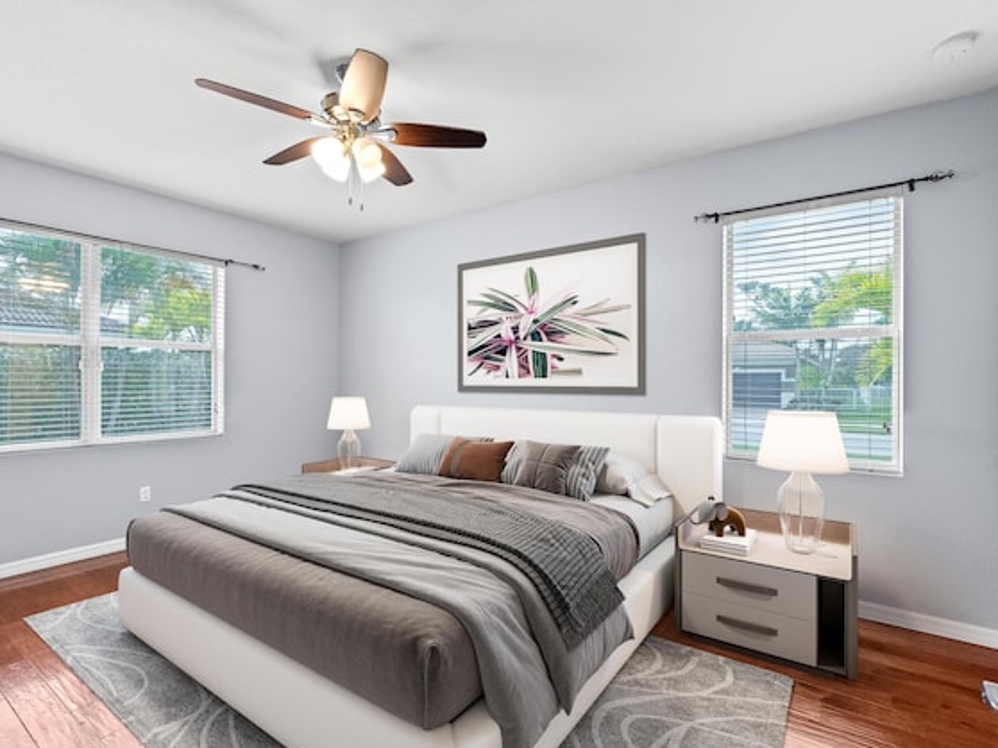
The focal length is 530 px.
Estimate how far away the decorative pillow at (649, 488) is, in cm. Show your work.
Edges: (627, 493), (671, 493)
Real span ≈ 25.3 cm
Apparent span = 671 - 627 = 44 px
Depth = focal length × real span / apparent span = 530 × 25.3 / 44 = 304.8 cm
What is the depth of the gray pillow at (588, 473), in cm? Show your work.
Edges: (593, 445), (578, 499)
Real span ≈ 31.8 cm
Apparent span = √((593 - 578)² + (499 - 445)²) = 56 px
Depth = focal length × real span / apparent span = 530 × 31.8 / 56 = 301.0 cm
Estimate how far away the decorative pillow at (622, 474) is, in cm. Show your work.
Edges: (599, 473), (649, 473)
Real span ≈ 28.9 cm
Apparent span = 649 - 599 = 50 px
Depth = focal length × real span / apparent span = 530 × 28.9 / 50 = 306.3 cm
